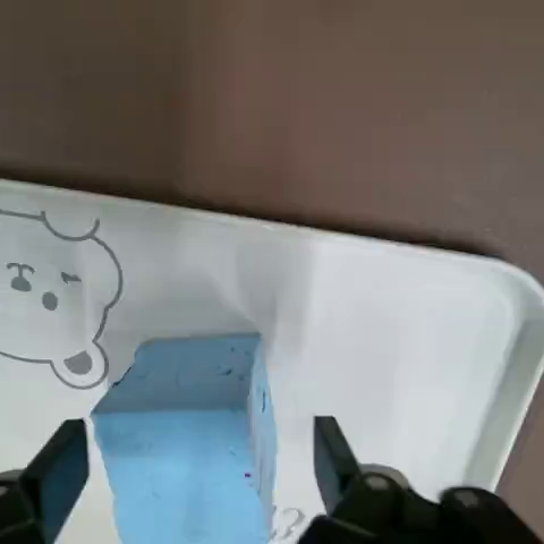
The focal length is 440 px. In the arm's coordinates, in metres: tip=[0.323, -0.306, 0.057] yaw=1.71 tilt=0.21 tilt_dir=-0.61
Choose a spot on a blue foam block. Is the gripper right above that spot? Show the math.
Blue foam block: pixel (187, 426)
Spot straight below the gripper: (204, 427)
Gap right in the picture ~ -0.004 m
Gap up in the picture ~ 0.007 m
Picture right, in the arm's axes = (cos(yaw), sin(yaw)) = (cos(1.71), sin(1.71)) = (-0.139, 0.990)
Picture up, in the arm's axes = (-sin(yaw), cos(yaw)) = (-0.990, -0.139)
Move = gap right * picture right + gap up * picture up = -0.004 * (-0.139, 0.990) + 0.007 * (-0.990, -0.139) = (-0.006, -0.005) m
Target = tip + move = (0.323, -0.306) + (-0.006, -0.005) = (0.317, -0.311) m
Distance to move = sqrt((-0.006)**2 + (-0.005)**2) = 0.008 m
Lined up (within 0.02 m)? 0.008 < 0.02, so yes
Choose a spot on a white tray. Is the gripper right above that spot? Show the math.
White tray: pixel (398, 330)
Spot straight below the gripper: (204, 427)
Gap right in the picture ~ 0.075 m
Gap up in the picture ~ 0.019 m
Picture right, in the arm's axes = (cos(yaw), sin(yaw)) = (cos(1.71), sin(1.71)) = (-0.139, 0.990)
Picture up, in the arm's axes = (-sin(yaw), cos(yaw)) = (-0.990, -0.139)
Move = gap right * picture right + gap up * picture up = 0.075 * (-0.139, 0.990) + 0.019 * (-0.990, -0.139) = (-0.029, 0.072) m
Target = tip + move = (0.323, -0.306) + (-0.029, 0.072) = (0.294, -0.234) m
Distance to move = sqrt((-0.029)**2 + 0.072**2) = 0.078 m
Lined up (within 0.02 m)? 0.078 >= 0.02, so no
